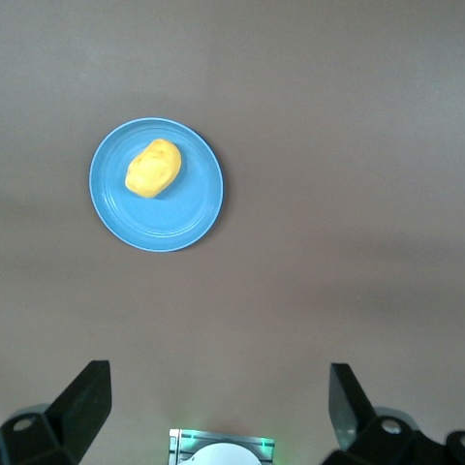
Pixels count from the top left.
Using clock directions with 12 straight ahead, is the yellow potato nearer 9 o'clock or 3 o'clock for someone in front of the camera facing it? Answer: 3 o'clock
Which side of centre, right or left, is the only one the yellow potato is absent from? Answer: right
